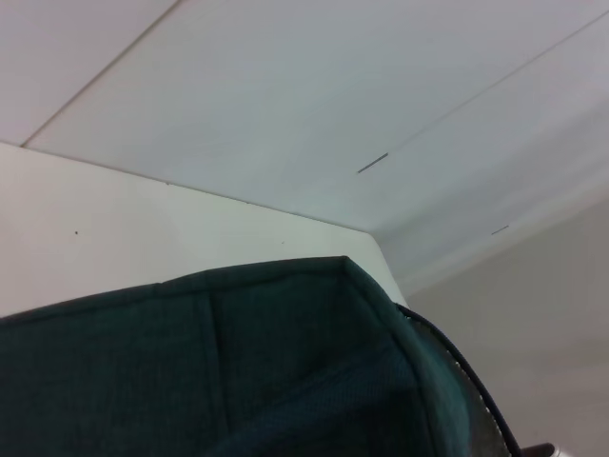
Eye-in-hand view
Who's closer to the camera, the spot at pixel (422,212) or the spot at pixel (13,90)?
spot at pixel (13,90)

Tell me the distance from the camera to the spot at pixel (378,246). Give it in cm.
95.6

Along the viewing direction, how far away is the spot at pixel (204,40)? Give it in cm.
38.5

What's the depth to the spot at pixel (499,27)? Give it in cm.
51.1

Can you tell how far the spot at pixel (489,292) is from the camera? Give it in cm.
152.8

